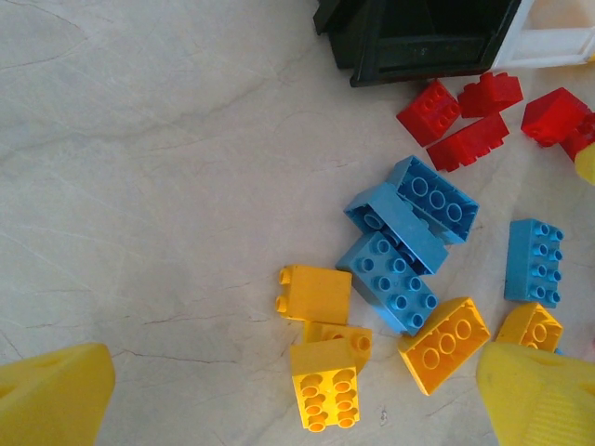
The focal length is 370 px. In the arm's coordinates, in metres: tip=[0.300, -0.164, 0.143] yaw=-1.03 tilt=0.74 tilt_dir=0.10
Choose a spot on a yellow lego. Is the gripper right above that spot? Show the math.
Yellow lego: pixel (453, 334)
Spot straight below the gripper: (215, 328)
Offset right in the image: about 0.151 m
Offset up in the image: about -0.008 m
Image right, in the arm's axes = (cos(yaw), sin(yaw)) = (cos(-1.03), sin(-1.03)) = (0.515, -0.857)
Image up, in the arm's axes = (-sin(yaw), cos(yaw)) = (0.857, 0.515)
Move = offset right * image right + offset up * image up = 0.151 * (0.515, -0.857) + (-0.008) * (0.857, 0.515) = (0.071, -0.134) m
Target = tip + move = (0.300, -0.164) + (0.071, -0.134) = (0.371, -0.298) m
Distance to move = sqrt(0.071^2 + (-0.134)^2) = 0.152 m
Lined up (within 0.02 m)? 0.152 >= 0.02, so no
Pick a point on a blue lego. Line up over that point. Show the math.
Blue lego: pixel (449, 211)
Spot straight below the gripper: (215, 328)
Offset right in the image: about 0.158 m
Offset up in the image: about 0.075 m
Image right, in the arm's axes = (cos(yaw), sin(yaw)) = (cos(-1.03), sin(-1.03)) = (0.515, -0.857)
Image up, in the arm's axes = (-sin(yaw), cos(yaw)) = (0.857, 0.515)
Move = offset right * image right + offset up * image up = 0.158 * (0.515, -0.857) + 0.075 * (0.857, 0.515) = (0.146, -0.097) m
Target = tip + move = (0.300, -0.164) + (0.146, -0.097) = (0.446, -0.261) m
Distance to move = sqrt(0.146^2 + (-0.097)^2) = 0.175 m
Already lined up (within 0.02 m)? 0.175 >= 0.02, so no
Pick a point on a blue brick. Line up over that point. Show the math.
Blue brick: pixel (389, 285)
Spot straight below the gripper: (215, 328)
Offset right in the image: about 0.101 m
Offset up in the image: about 0.023 m
Image right, in the arm's axes = (cos(yaw), sin(yaw)) = (cos(-1.03), sin(-1.03)) = (0.515, -0.857)
Image up, in the arm's axes = (-sin(yaw), cos(yaw)) = (0.857, 0.515)
Move = offset right * image right + offset up * image up = 0.101 * (0.515, -0.857) + 0.023 * (0.857, 0.515) = (0.072, -0.075) m
Target = tip + move = (0.300, -0.164) + (0.072, -0.075) = (0.372, -0.239) m
Distance to move = sqrt(0.072^2 + (-0.075)^2) = 0.104 m
Already lined up (within 0.02 m)? 0.104 >= 0.02, so no
